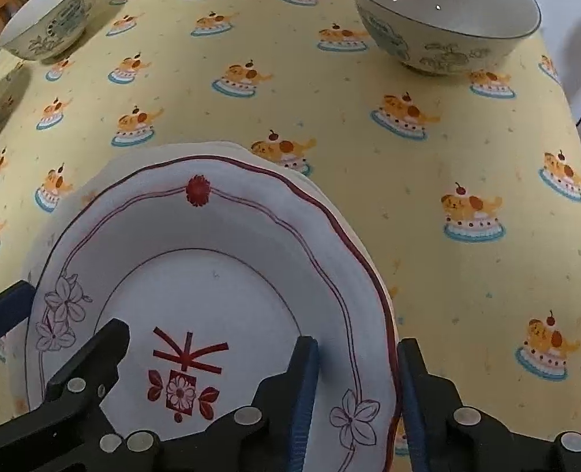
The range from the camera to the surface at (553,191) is 18 centimetres.
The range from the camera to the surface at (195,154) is 14 centimetres.
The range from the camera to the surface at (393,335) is 11 centimetres.
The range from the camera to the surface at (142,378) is 14 centimetres.
